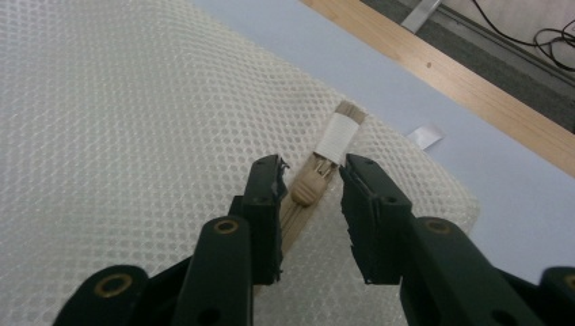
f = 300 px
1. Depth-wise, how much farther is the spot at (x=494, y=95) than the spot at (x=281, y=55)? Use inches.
1.9in, approximately.
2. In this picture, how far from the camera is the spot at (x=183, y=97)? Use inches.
About 5.3in.
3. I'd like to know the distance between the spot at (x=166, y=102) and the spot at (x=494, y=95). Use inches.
approx 8.5in
